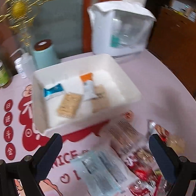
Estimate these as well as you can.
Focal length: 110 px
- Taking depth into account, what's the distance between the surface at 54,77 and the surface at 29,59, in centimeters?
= 14.8
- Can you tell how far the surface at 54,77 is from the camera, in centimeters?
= 42.7
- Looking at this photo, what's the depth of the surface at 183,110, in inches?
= 15.8
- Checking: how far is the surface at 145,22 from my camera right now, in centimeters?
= 40.7
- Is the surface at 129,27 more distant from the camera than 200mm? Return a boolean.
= true
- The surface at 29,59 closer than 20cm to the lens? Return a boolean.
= false
